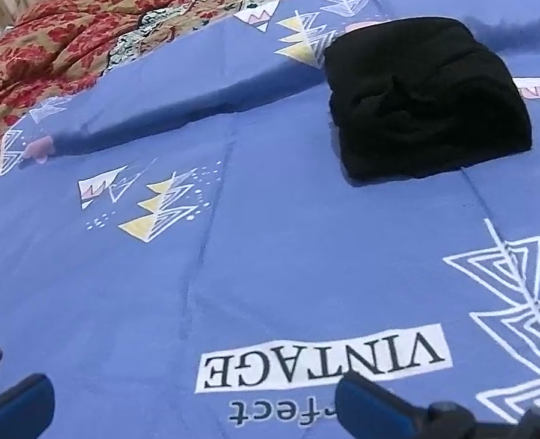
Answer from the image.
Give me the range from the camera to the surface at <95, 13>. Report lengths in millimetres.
1025 millimetres.

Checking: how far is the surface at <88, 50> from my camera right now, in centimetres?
85.3 centimetres.

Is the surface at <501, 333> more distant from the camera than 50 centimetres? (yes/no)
No.

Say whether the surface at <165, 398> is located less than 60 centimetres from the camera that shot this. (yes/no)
Yes.

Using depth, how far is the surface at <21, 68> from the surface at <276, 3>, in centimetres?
56.1 centimetres.

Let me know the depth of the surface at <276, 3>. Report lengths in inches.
27.2 inches.

